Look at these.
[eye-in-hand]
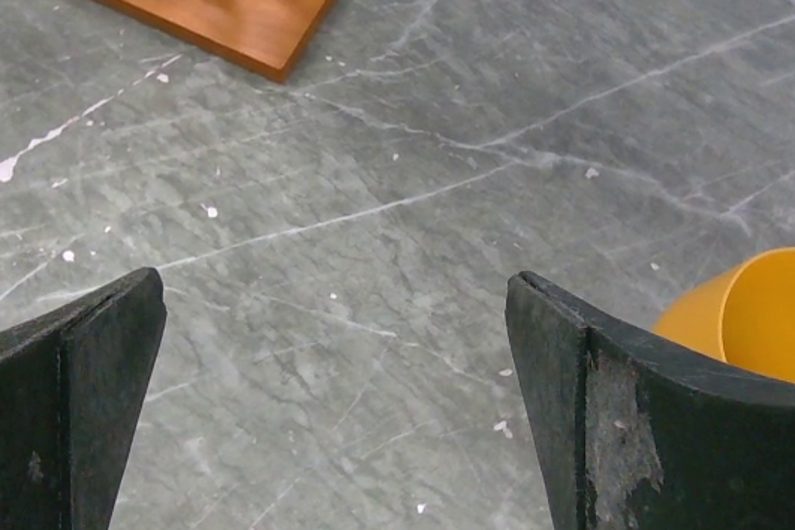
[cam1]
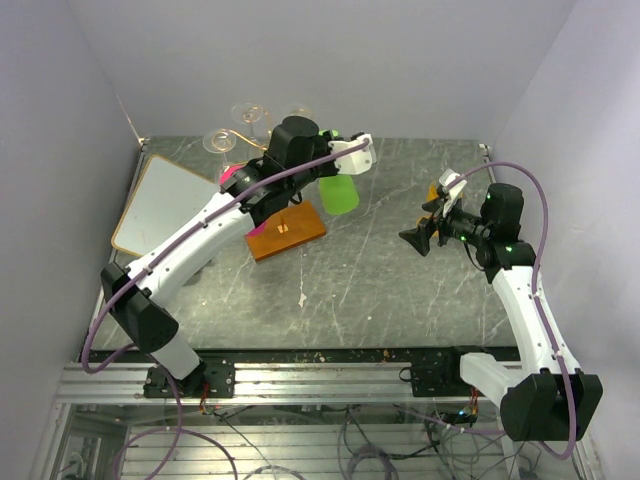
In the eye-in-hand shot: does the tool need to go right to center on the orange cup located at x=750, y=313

Yes

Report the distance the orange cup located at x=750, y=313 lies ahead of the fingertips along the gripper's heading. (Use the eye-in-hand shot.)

5.0 centimeters

